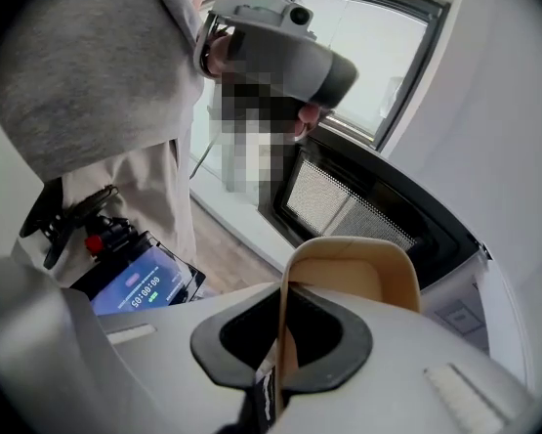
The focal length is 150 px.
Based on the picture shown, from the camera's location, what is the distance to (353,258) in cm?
12.6

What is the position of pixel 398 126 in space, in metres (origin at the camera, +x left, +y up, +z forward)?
(-0.494, 0.352, 0.391)

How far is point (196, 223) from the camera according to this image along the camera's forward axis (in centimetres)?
111.5

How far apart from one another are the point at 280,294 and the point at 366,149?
0.607ft

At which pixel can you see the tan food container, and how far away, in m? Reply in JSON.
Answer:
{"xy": [354, 276], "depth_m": 0.126}

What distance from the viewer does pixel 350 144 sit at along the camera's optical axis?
0.16 meters

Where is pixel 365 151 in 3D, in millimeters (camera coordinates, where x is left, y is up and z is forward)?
(-115, 80, 149)

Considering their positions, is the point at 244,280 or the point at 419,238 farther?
the point at 244,280

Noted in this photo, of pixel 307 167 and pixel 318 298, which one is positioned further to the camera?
pixel 307 167

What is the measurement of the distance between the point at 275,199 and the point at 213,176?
4.358 feet

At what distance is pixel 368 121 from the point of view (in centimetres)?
69.2

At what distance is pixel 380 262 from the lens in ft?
0.39

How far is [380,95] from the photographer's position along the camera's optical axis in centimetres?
56.0

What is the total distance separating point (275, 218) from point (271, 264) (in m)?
0.77

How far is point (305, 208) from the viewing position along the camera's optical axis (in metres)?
0.27

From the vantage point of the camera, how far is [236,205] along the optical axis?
1.23 meters

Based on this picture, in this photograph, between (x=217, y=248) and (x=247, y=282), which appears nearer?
(x=247, y=282)

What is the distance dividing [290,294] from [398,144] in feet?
1.66
